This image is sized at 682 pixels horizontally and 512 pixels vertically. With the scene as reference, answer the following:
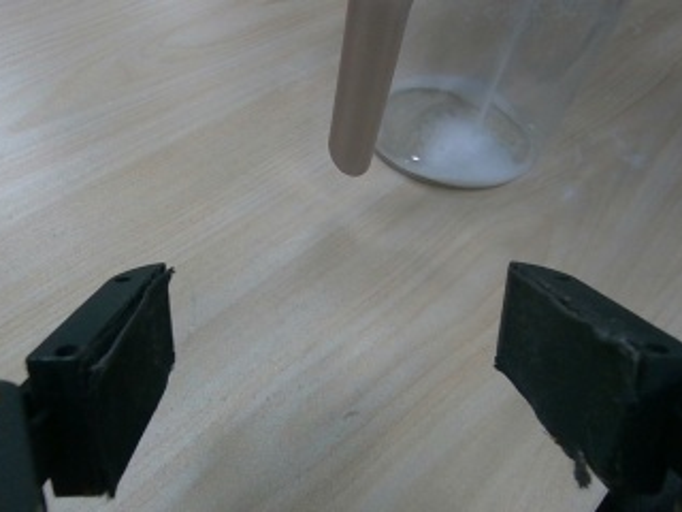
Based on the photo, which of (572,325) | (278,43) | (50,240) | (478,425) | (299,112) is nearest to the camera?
(572,325)

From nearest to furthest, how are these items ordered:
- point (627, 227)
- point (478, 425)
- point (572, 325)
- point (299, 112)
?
point (572, 325) → point (478, 425) → point (627, 227) → point (299, 112)

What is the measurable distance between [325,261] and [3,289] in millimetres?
110

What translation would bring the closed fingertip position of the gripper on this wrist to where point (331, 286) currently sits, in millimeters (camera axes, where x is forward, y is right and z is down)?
(45, -3, 3)

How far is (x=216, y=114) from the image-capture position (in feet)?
0.677

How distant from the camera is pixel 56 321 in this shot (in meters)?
0.140

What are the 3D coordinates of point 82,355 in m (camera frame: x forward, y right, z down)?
(0.061, -0.036, 0.014)

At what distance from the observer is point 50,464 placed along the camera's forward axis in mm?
62

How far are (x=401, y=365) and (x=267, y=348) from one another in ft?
0.137

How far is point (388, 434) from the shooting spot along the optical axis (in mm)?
132

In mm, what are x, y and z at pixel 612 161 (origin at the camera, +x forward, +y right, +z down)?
(211, 117, -41)

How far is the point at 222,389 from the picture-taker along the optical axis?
0.440 ft

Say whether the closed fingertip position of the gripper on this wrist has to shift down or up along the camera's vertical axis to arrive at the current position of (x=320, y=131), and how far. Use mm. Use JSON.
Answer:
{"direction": "up", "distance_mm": 63}

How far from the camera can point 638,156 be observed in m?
0.213

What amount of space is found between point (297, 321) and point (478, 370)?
0.058m

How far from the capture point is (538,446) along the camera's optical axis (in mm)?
135

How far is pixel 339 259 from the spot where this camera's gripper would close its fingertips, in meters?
0.053

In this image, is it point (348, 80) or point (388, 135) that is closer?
point (348, 80)

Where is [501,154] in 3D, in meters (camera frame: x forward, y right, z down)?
(0.204, 0.068, -0.043)

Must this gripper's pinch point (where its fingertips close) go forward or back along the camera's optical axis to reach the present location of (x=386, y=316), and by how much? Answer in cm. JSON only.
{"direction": "forward", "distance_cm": 4.0}

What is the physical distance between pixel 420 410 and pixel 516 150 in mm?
125

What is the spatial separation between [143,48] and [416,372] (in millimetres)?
212

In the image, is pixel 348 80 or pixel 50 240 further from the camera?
pixel 50 240

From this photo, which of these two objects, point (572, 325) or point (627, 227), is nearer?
point (572, 325)

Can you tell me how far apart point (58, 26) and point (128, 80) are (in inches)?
2.69

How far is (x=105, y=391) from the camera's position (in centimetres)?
6.5

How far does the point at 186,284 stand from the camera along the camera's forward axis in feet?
0.504
